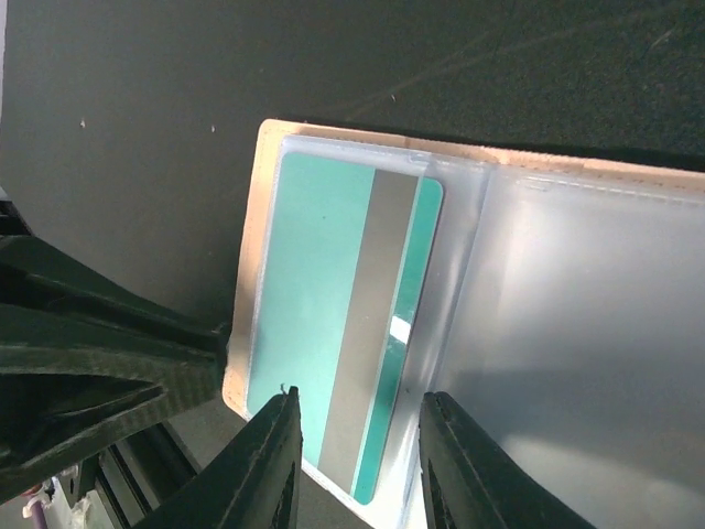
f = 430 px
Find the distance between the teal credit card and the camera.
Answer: 11.2 cm.
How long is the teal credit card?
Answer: 8.6 cm.
